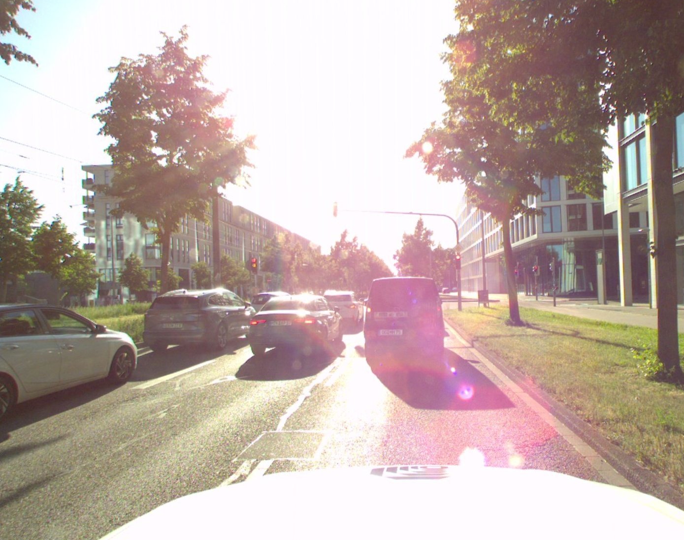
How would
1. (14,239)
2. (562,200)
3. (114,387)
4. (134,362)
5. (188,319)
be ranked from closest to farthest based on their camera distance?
(114,387) < (134,362) < (188,319) < (14,239) < (562,200)

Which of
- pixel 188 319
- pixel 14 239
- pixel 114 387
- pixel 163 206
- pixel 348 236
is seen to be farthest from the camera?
pixel 348 236

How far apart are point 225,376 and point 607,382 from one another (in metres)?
6.34

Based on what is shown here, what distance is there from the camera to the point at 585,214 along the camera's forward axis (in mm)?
48768

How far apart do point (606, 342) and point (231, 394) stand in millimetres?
8458

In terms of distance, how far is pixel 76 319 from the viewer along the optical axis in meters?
8.02

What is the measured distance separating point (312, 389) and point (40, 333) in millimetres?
3761

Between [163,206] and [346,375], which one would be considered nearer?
[346,375]

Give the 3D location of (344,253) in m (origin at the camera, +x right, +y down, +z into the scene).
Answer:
(0.84, -2.31, 71.71)

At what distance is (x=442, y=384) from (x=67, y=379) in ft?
18.0

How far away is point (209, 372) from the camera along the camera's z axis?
9.46 m

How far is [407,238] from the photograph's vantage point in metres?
70.8

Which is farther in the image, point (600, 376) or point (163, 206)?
point (163, 206)

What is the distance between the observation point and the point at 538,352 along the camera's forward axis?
9.20 meters

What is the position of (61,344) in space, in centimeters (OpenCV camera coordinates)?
(-392, 106, 736)

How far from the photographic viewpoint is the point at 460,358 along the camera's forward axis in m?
10.1

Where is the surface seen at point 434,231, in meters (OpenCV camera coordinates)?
(14.05, -5.65, 70.27)

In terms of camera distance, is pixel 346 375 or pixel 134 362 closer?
pixel 346 375

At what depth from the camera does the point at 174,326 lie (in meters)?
12.3

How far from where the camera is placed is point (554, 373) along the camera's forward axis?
698cm

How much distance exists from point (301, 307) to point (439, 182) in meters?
7.14

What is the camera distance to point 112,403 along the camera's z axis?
708 centimetres

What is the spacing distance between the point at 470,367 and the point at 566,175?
9390 millimetres
